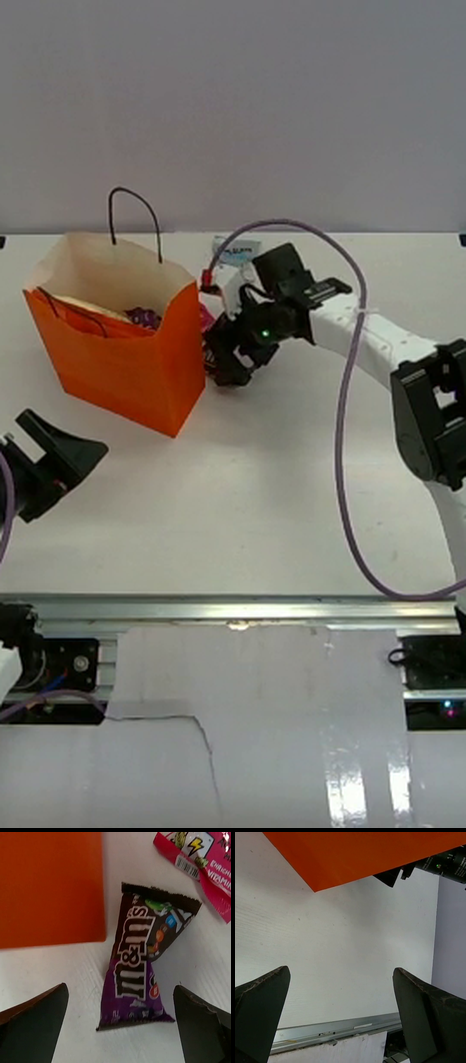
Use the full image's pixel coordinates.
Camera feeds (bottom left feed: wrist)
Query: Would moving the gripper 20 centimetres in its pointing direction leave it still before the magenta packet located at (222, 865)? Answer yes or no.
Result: no
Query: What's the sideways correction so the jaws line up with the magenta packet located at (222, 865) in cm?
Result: right 7 centimetres
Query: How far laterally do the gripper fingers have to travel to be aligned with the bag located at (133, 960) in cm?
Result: right 1 centimetre
